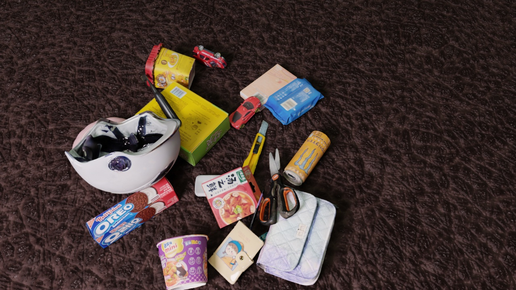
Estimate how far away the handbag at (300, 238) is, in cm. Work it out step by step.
Edges: (313, 195), (281, 278)
Actual size: about 19.8 cm
Size in pixels = sqrt((313 - 281)^2 + (278 - 195)^2) = 89 px
Focal length: about 370 px
Distance = focal length * actual size / size in pixels = 370 * 19.8 / 89 = 82.3 cm
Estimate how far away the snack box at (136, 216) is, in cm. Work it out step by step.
Edges: (92, 237), (172, 187)
Actual size: about 22.4 cm
Size in pixels = sqrt((172 - 92)^2 + (237 - 187)^2) = 94 px
Distance = focal length * actual size / size in pixels = 370 * 22.4 / 94 = 88.2 cm
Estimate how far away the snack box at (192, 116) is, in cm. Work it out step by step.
Edges: (160, 91), (216, 143)
Actual size: about 20.6 cm
Size in pixels = sqrt((216 - 160)^2 + (143 - 91)^2) = 76 px
Distance = focal length * actual size / size in pixels = 370 * 20.6 / 76 = 100.3 cm
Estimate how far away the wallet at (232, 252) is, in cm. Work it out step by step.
Edges: (253, 232), (220, 274)
Actual size: about 11.7 cm
Size in pixels = sqrt((253 - 220)^2 + (274 - 232)^2) = 53 px
Distance = focal length * actual size / size in pixels = 370 * 11.7 / 53 = 81.7 cm
